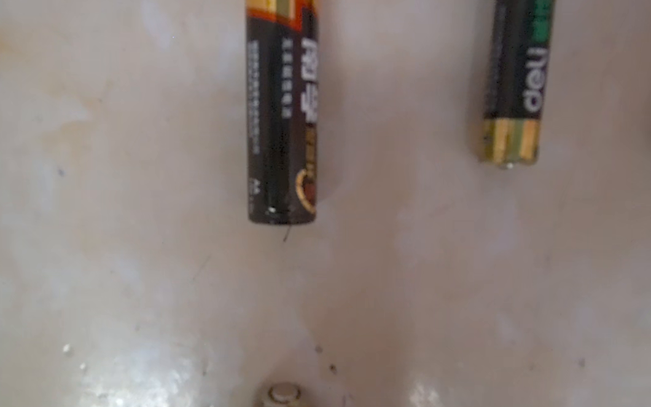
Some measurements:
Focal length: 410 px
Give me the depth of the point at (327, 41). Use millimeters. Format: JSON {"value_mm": 89}
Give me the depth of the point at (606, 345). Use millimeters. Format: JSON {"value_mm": 102}
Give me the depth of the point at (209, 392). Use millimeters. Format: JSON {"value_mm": 96}
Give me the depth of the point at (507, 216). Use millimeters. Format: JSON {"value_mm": 96}
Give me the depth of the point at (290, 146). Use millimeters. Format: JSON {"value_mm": 81}
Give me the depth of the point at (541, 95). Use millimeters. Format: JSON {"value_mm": 85}
